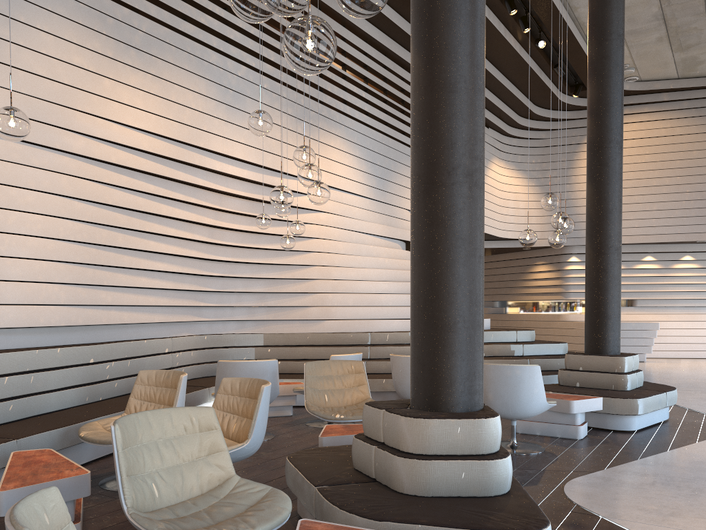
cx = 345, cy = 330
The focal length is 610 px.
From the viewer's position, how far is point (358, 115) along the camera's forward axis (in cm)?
879

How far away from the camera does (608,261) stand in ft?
21.8

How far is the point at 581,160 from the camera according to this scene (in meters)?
14.1

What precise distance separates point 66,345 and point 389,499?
3.69m

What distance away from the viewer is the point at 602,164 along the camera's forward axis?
21.8ft

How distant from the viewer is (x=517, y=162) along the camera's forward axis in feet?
47.1

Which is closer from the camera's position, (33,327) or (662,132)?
(33,327)

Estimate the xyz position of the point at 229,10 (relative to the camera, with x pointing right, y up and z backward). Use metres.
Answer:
(-1.28, 3.52, -6.68)

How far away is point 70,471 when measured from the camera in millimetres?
3211

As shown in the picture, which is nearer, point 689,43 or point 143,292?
point 143,292

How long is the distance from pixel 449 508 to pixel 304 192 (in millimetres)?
5820

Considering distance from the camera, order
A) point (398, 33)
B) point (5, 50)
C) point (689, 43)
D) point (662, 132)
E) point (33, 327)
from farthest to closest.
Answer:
1. point (662, 132)
2. point (689, 43)
3. point (398, 33)
4. point (33, 327)
5. point (5, 50)

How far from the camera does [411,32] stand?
10.1 feet

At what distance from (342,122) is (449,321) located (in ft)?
20.3

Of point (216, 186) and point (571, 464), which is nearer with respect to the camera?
point (571, 464)

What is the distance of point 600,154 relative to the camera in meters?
6.65

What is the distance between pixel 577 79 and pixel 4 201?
39.3ft

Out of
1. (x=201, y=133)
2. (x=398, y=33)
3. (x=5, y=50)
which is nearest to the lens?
(x=5, y=50)

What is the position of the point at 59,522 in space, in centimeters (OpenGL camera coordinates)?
(-74, -49, -157)

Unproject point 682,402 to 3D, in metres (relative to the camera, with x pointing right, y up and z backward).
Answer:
(4.35, -0.93, -7.86)

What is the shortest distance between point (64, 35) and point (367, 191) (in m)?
4.87

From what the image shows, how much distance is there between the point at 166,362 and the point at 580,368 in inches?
181

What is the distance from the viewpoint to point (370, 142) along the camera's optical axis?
9084 millimetres
